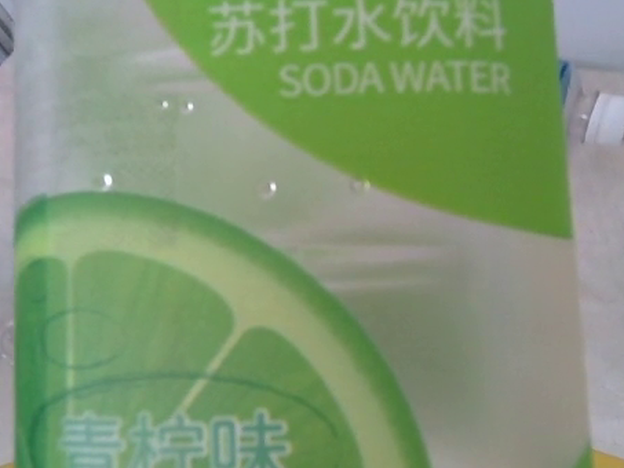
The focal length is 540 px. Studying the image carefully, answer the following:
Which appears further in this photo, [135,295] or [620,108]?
[620,108]

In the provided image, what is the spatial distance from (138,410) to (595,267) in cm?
32.7

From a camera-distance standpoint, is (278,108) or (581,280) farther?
(581,280)

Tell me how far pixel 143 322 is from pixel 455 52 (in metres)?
0.04

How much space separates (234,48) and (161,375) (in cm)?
3.3

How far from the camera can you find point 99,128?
0.179 ft

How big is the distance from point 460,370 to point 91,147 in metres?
0.04

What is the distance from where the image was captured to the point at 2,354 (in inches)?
16.08

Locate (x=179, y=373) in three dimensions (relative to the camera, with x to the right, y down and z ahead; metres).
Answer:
(-0.013, 0.013, 0.051)

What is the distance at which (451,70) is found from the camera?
0.178 ft

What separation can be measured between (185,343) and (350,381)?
0.02 m

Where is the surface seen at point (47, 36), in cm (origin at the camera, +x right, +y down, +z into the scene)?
(-2.8, -2.1, 5.7)

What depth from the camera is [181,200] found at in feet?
0.17

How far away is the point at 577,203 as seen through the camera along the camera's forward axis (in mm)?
348

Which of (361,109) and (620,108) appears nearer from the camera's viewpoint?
(361,109)

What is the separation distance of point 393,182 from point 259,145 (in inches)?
0.54

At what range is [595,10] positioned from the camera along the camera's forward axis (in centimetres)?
38.1

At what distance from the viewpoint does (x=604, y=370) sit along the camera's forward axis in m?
0.29

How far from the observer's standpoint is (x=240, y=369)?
51 millimetres

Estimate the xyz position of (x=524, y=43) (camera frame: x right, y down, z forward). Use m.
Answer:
(0.021, -0.019, 0.055)

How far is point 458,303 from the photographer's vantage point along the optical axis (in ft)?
0.17
